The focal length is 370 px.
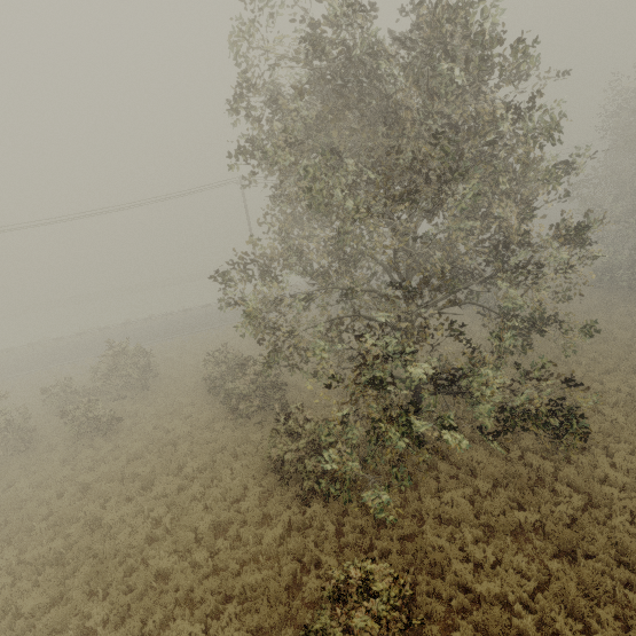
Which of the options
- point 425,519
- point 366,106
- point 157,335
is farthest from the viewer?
point 157,335

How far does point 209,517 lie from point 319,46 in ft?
42.6

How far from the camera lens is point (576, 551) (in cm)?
934

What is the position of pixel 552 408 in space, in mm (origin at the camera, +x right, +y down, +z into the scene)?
(6368, 2433, 9733)

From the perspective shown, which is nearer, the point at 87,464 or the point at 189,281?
the point at 87,464

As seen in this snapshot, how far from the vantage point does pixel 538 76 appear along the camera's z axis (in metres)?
8.95

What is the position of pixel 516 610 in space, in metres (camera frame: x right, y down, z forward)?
(4.43, 6.49, 8.23)

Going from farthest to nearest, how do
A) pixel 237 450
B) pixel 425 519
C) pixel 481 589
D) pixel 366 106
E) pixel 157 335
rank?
pixel 157 335, pixel 237 450, pixel 425 519, pixel 481 589, pixel 366 106

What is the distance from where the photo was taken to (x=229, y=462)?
48.9 ft

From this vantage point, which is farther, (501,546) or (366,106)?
(501,546)

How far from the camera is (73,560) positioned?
38.8 feet

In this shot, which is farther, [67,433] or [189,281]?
[189,281]

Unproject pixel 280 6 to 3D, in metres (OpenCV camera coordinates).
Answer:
(-0.80, -6.66, 7.62)

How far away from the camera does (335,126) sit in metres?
9.08

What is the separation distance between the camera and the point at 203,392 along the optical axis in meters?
21.4

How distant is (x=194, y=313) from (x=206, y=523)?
1281 inches

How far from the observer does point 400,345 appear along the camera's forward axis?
384 inches

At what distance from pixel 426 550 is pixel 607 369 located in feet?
43.5

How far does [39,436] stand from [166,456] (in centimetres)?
876

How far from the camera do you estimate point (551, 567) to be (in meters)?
8.54
